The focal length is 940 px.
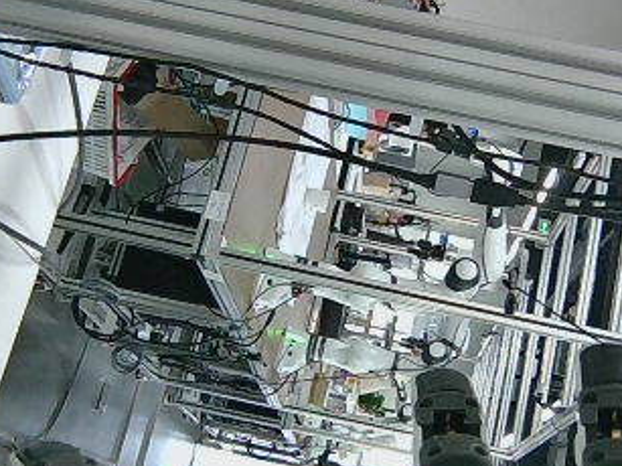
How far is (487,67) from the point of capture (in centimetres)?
59.0

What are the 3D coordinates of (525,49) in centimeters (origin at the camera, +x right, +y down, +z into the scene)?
(13.6, -11.6, 59.3)

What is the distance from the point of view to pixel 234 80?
635 millimetres

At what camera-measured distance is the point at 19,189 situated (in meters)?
1.216

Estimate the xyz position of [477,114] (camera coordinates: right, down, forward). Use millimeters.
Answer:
(105, -75, 594)

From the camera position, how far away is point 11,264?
1.239 m

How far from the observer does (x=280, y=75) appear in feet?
2.006

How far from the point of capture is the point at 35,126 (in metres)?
1.210

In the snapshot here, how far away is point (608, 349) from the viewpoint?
0.242 meters

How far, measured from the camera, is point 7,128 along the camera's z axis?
112.6 centimetres

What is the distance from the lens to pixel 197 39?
0.617 metres
